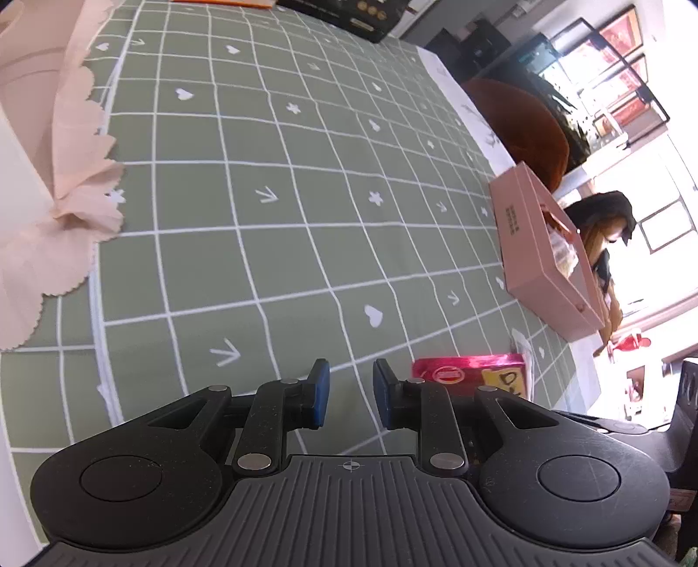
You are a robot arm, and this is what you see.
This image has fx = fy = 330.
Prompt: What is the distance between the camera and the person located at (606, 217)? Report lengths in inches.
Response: Roughly 61.3 inches.

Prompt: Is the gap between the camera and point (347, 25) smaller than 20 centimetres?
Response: no

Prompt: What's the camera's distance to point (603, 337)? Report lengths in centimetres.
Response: It's roughly 151.7 centimetres from the lens.

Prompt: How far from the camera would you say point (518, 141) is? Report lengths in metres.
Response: It's 0.941 metres away.

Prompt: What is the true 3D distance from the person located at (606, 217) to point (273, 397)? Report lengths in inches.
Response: The distance is about 88.7 inches.

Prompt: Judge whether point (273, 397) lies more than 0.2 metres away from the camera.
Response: no

